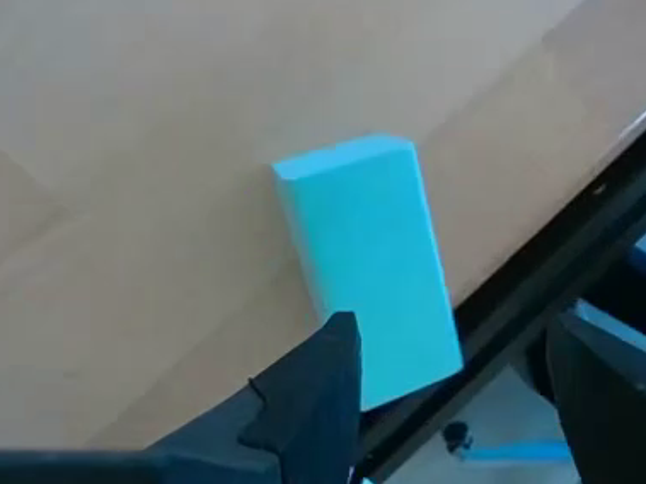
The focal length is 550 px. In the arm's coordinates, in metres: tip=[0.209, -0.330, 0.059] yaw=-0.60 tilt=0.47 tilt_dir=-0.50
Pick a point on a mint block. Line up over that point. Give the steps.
Mint block: pixel (369, 265)
Where the gripper would land: (361, 274)
Error right in the image ≈ 0.002 m
Error up in the image ≈ 0.003 m
Image right, in the arm's axes = (cos(yaw), sin(yaw)) = (cos(-0.60), sin(-0.60)) = (0.825, -0.565)
Image up, in the arm's axes = (-sin(yaw), cos(yaw)) = (0.565, 0.825)
Move = error right × image right + error up × image up = 0.002 × (0.825, -0.565) + 0.003 × (0.565, 0.825) = (0.003, 0.001) m
Target = tip + move = (0.209, -0.330) + (0.003, 0.001) = (0.212, -0.329) m
Distance to move = √(0.003² + 0.001²) = 0.003 m
Lined up to begin with (within 0.02 m)? 0.003 < 0.02, so yes
